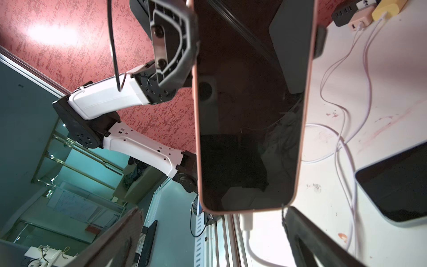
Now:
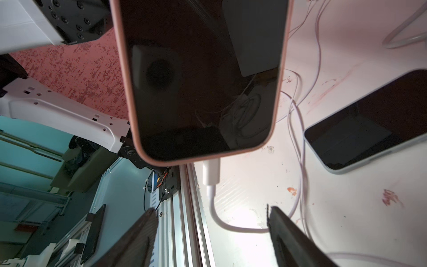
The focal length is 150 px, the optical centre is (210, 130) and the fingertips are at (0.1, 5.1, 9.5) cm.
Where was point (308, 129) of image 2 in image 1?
[360, 170]
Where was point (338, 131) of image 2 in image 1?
[396, 177]
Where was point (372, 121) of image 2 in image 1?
out of view
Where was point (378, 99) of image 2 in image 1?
out of view
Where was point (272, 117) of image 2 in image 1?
[295, 178]
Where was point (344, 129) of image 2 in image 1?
[403, 175]
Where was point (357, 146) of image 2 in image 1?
[423, 197]
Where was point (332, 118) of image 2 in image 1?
[388, 161]
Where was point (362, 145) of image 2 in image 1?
out of view
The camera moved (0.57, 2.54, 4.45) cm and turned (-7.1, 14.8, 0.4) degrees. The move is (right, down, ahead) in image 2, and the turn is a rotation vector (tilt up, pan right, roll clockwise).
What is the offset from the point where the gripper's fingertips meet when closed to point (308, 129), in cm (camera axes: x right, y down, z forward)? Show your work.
In image 1: (360, 170)
Lens distortion: small, but non-square pixels can throw off triangulation
Estimated depth: about 23.2 cm
Right of the camera = (x - centre x) * depth / focal length = (308 - 210) * 23.2 / 150 = 15.2 cm
Down from the camera = (y - centre y) * depth / focal length = (129 - 130) * 23.2 / 150 = -0.2 cm
Offset = (right, down, depth) - fingertips = (15.2, -0.2, 23.2) - (0.1, 5.1, 9.5) = (15.1, -5.3, 13.7) cm
Would the fingertips close on that exact spot? no
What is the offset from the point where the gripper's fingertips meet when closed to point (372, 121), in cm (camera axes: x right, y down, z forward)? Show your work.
In image 1: out of view, so can't triangulate
Estimated depth: about 18.6 cm
Right of the camera = (x - centre x) * depth / focal length = (372 - 210) * 18.6 / 150 = 20.1 cm
Down from the camera = (y - centre y) * depth / focal length = (121 - 130) * 18.6 / 150 = -1.1 cm
Offset = (right, down, depth) - fingertips = (20.1, -1.1, 18.6) - (0.1, 5.1, 9.5) = (20.0, -6.2, 9.1) cm
Would the fingertips close on that exact spot? no
